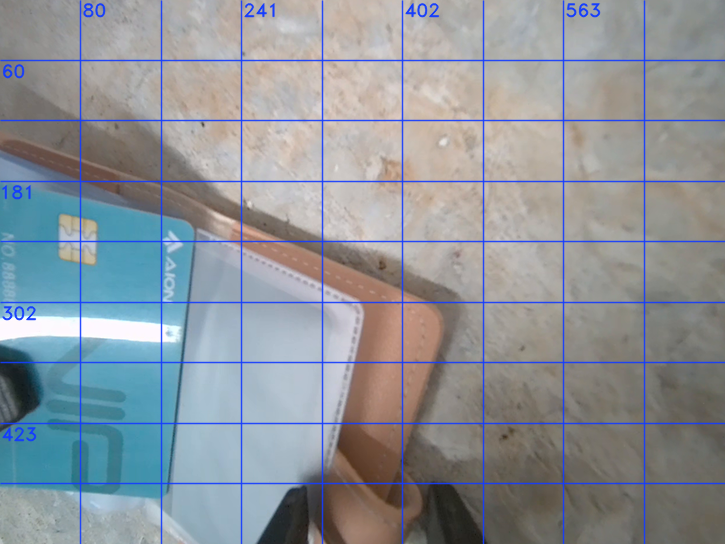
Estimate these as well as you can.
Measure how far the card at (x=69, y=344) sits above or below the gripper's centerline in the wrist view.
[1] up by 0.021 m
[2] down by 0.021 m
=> [1] up by 0.021 m
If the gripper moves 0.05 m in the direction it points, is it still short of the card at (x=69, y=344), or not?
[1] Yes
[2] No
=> [2] No
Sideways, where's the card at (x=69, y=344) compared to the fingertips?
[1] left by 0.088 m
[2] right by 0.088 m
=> [1] left by 0.088 m
